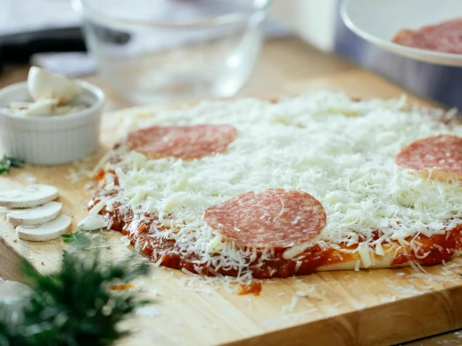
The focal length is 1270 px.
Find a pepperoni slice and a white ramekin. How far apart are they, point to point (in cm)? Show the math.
Pepperoni slice: at (268, 218), depth ~ 81.9 cm
White ramekin: at (47, 128), depth ~ 91.9 cm
Offset across the image ~ 17.2 cm
Depth offset = 91.9 - 81.9 = 10.0 cm
Straight-line distance = sqrt(offset across the image**2 + depth offset**2) = sqrt(17.2**2 + 10.0**2) = 19.9 cm
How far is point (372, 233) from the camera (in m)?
0.815
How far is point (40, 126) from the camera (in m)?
0.918
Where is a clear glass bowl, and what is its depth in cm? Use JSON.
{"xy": [172, 29], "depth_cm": 103.6}
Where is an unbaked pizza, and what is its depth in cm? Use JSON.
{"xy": [310, 185], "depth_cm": 85.6}
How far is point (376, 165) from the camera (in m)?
0.889
